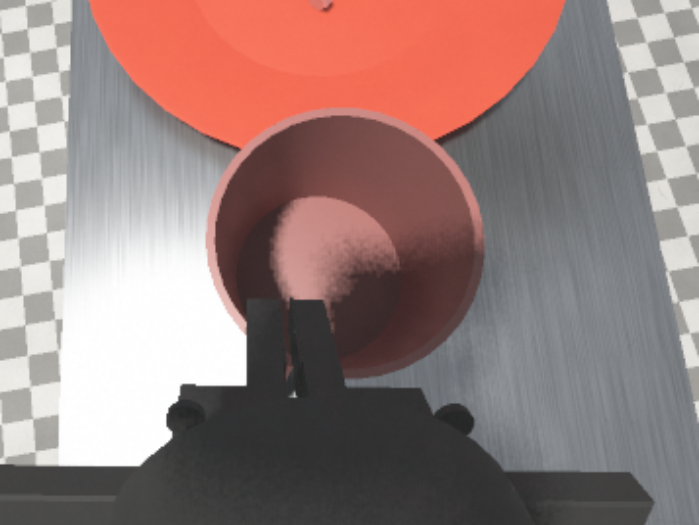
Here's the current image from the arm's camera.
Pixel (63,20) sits 0.270 m from the camera.
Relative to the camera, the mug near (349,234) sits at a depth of 0.269 m.
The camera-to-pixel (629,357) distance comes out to 0.284 m.
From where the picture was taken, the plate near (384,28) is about 0.290 m away.
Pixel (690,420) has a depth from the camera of 0.283 m.
